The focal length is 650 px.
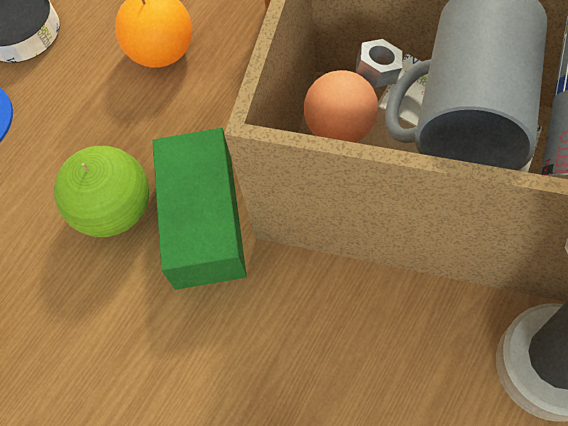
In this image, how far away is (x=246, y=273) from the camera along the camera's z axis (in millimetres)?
567

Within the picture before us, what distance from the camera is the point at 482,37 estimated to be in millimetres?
417

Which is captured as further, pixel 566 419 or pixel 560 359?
pixel 566 419

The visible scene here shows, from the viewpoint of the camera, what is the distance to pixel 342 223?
1.658 feet

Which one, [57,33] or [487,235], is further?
[57,33]

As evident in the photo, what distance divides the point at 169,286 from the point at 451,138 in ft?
0.887

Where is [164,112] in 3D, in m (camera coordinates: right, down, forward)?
(-0.120, -0.101, 0.651)

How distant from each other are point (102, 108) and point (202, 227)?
0.207m

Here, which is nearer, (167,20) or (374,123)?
(374,123)

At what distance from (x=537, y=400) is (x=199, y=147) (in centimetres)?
33.8

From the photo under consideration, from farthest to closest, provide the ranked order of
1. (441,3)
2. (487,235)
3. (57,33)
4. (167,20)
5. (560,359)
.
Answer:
(57,33)
(167,20)
(441,3)
(487,235)
(560,359)

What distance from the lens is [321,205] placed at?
0.487 m

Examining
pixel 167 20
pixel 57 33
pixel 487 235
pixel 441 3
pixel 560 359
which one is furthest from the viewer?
pixel 57 33

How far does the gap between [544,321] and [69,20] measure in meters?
0.570

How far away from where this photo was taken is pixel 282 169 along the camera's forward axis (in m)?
0.451

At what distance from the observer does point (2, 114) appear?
0.662m

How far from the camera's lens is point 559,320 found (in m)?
0.413

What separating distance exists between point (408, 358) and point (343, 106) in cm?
21.0

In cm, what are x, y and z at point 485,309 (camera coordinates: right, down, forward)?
(16.6, 7.9, 53.5)

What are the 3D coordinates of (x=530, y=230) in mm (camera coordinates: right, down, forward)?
(167, 12, 439)

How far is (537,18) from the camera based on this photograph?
43.6 centimetres

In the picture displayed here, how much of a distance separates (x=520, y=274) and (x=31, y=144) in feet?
1.553

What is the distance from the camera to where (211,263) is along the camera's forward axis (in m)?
0.524
